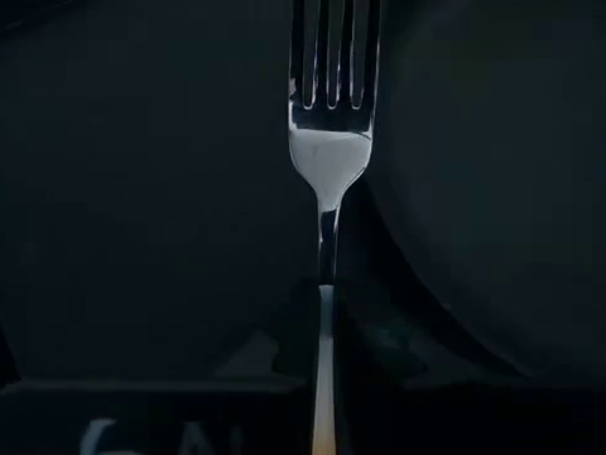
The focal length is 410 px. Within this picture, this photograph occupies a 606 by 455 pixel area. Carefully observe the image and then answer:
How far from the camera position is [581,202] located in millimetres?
201

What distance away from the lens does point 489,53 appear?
8.56 inches

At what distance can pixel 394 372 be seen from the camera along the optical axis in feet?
0.200

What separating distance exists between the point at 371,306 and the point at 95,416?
0.063 meters

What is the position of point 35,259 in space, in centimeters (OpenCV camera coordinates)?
(-12.1, 1.5, 18.0)

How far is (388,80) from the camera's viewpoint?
205 mm

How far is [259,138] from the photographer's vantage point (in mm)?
199

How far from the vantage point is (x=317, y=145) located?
4.30 inches

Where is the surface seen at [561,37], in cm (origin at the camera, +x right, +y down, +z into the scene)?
(13.8, -10.2, 22.2)

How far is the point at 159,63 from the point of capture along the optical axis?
0.672 feet

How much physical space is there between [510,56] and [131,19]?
19.9 cm

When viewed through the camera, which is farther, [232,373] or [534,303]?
[534,303]

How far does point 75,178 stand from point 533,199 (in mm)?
219

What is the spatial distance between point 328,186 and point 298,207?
8.4 cm

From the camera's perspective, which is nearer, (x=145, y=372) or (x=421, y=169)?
(x=145, y=372)

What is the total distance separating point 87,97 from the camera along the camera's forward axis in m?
0.198

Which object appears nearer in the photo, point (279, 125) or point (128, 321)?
point (128, 321)

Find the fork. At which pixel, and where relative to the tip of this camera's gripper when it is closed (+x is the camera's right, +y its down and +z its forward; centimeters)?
(330,139), offset (0.0, -4.4, 0.0)
